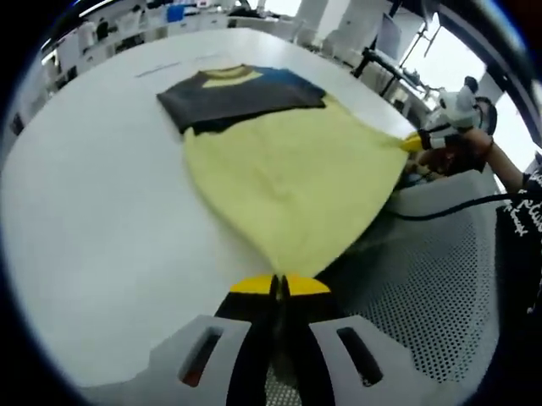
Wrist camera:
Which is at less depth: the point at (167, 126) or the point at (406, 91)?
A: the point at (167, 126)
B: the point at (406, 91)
A

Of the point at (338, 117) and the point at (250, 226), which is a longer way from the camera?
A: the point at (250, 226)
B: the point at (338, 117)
B

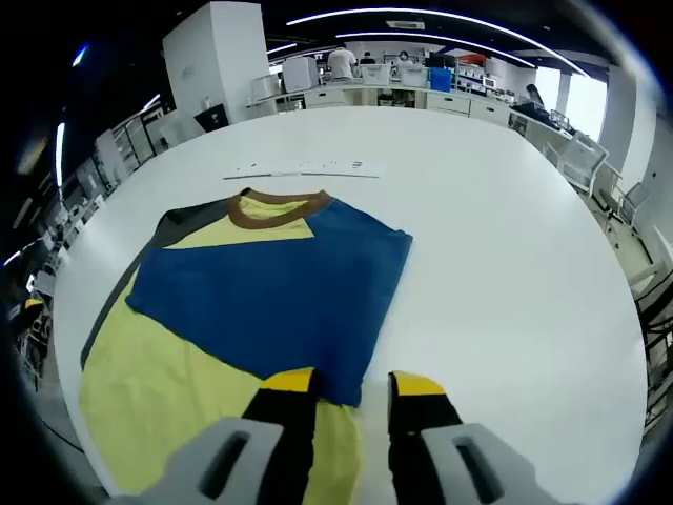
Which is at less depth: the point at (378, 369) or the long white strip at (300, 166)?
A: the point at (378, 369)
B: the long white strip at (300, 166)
A

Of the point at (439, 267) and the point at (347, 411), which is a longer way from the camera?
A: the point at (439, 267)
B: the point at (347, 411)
A

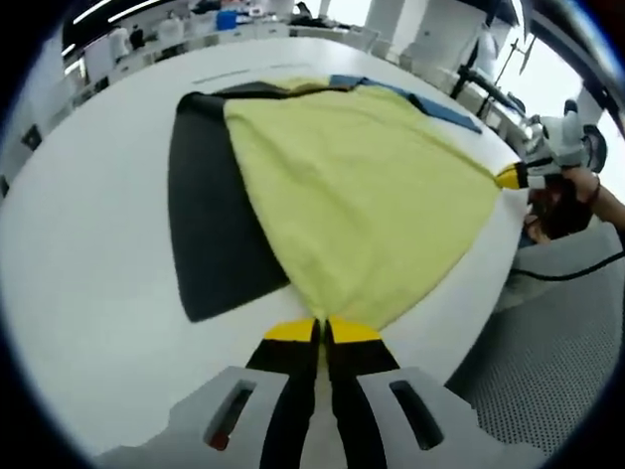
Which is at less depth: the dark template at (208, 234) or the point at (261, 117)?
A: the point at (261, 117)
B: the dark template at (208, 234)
B

